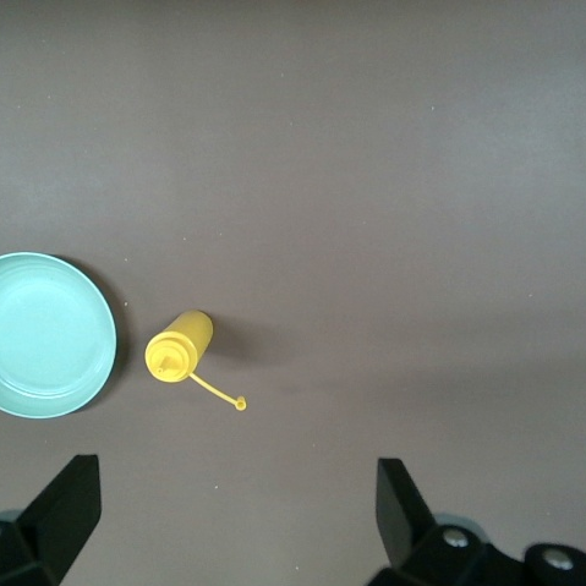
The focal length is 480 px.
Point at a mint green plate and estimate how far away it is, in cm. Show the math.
Position in the image: (32, 327)
Opposite edges: (32, 253), (32, 417)
Size in pixels = 417 - 253 = 164 px
True size ~ 19.6 cm
Distance = focal length * true size / size in pixels = 480 * 19.6 / 164 = 57.4 cm
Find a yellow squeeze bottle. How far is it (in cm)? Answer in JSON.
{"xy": [176, 349], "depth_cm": 42.0}
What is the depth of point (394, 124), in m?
0.529
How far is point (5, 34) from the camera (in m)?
0.527
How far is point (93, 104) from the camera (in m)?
0.535
